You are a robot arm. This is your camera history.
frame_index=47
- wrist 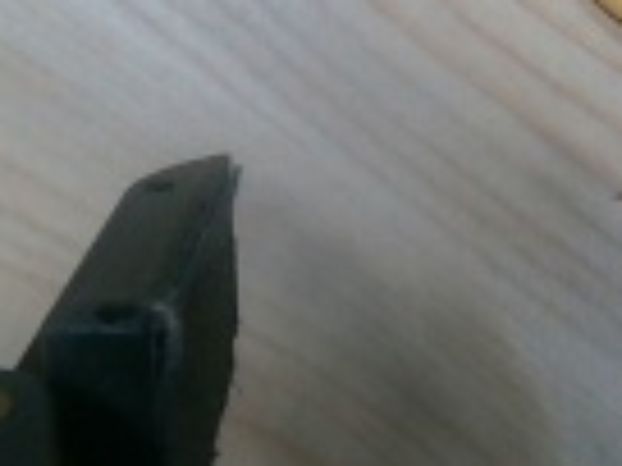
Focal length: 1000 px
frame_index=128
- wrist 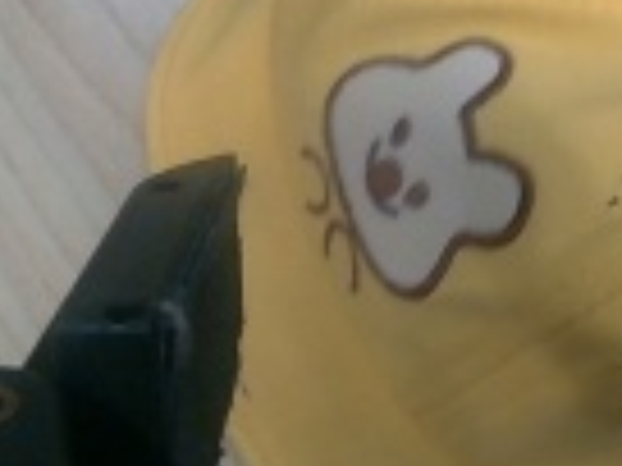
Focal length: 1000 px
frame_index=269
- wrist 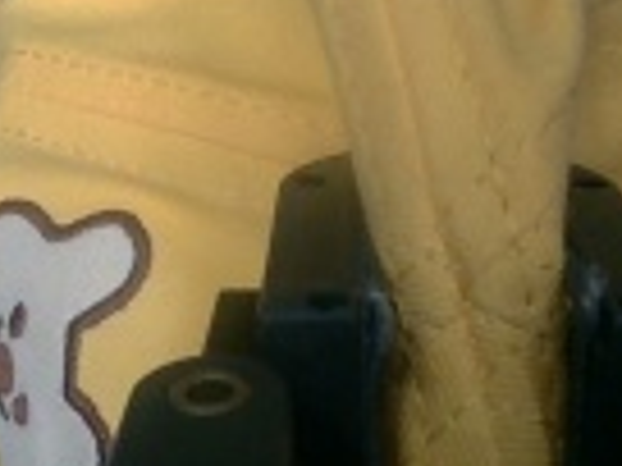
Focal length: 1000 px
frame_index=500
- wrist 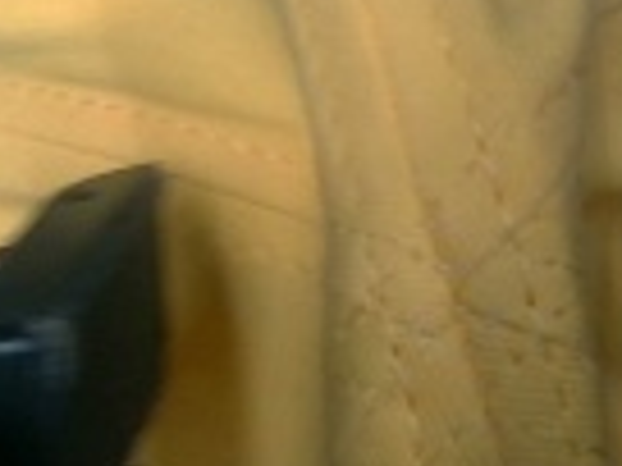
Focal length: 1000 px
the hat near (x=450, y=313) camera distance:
87 mm
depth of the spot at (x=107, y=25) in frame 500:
108 mm
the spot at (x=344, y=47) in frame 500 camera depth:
90 mm
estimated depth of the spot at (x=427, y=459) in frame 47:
121 mm
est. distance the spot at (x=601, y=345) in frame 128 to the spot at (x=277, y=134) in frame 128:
83 mm
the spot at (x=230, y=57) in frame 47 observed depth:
134 mm
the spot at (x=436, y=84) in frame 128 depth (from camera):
168 mm
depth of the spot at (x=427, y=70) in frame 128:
171 mm
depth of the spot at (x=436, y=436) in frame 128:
194 mm
